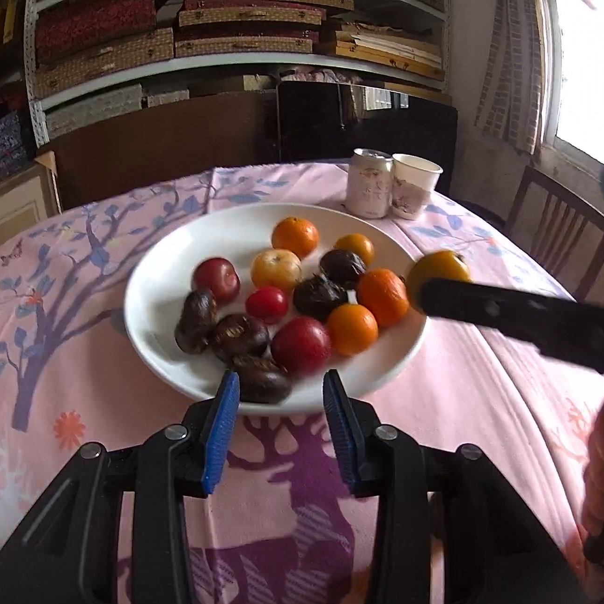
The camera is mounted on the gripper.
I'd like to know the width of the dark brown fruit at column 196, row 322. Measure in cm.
2.4 centimetres
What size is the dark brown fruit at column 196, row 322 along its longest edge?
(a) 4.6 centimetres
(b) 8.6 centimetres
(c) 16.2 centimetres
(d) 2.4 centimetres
a
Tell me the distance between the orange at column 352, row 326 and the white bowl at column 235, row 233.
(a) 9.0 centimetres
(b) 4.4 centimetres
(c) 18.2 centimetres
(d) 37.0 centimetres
c
